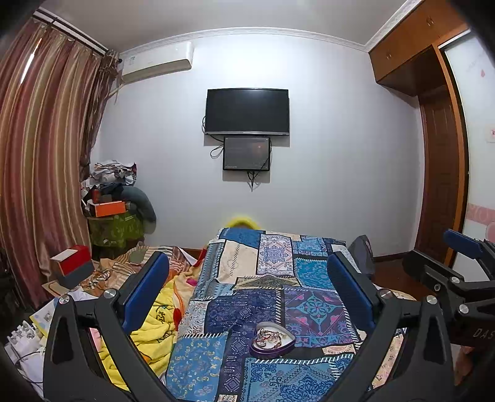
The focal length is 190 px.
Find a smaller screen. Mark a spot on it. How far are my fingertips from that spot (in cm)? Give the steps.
Where the fingertips would meet: pixel (248, 248), depth: about 13.1 cm
Smaller screen: pixel (247, 153), depth: about 157.0 cm
Ahead = object depth - fingertip depth = 157.0 - 13.1 = 143.9 cm
Right of the fingertips: about -1.2 cm
Down from the fingertips: about -41.9 cm
Total distance = sqrt(ahead^2 + right^2 + down^2) = sqrt(143.9^2 + (-1.2)^2 + (-41.9)^2) = 149.9 cm
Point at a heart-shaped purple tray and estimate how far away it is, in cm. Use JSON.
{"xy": [272, 340], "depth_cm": 33.1}
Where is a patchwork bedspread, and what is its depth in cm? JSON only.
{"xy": [263, 297], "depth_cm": 49.9}
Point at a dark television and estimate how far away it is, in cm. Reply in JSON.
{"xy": [247, 111], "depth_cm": 152.5}
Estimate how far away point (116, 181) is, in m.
1.404
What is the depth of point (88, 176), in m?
1.505
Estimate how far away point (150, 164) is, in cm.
168.0
